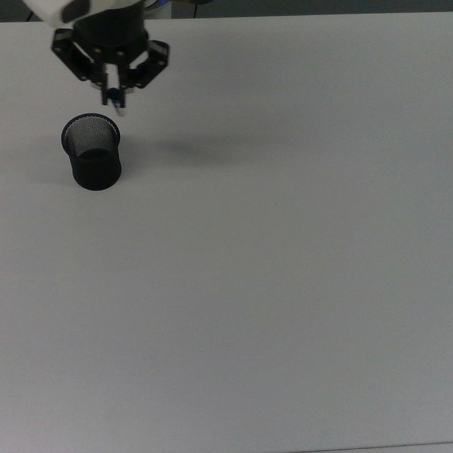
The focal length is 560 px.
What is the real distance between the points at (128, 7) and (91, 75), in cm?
13.3
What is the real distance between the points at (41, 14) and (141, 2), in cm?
10.4
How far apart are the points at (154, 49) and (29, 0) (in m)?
0.16
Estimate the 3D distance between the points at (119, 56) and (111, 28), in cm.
5.8
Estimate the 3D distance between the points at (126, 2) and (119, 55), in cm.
9.2
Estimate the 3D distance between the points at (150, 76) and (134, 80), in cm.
2.5
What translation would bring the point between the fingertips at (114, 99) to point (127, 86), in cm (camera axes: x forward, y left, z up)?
-4.3, -2.1, 0.6
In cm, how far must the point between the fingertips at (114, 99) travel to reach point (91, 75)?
5.5
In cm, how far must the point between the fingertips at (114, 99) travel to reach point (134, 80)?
5.5
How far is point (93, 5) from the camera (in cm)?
51.2
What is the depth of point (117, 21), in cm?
54.9
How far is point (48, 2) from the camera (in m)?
0.49
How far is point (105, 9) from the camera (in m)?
0.54
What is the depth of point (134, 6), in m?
0.55
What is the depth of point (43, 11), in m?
0.49
